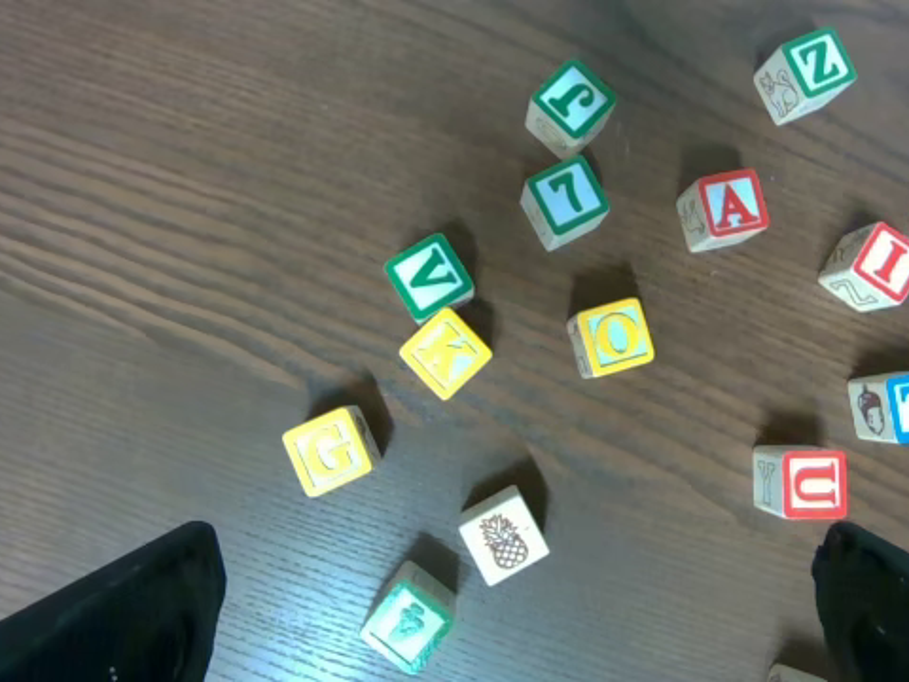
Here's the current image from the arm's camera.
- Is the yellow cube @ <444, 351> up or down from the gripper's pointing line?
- Down.
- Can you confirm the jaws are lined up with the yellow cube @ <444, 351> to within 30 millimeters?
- Nope.
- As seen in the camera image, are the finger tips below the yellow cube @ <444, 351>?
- Yep.
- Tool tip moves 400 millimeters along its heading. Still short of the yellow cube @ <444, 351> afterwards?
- Nope.
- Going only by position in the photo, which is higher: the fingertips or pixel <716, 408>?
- Pixel <716, 408>.
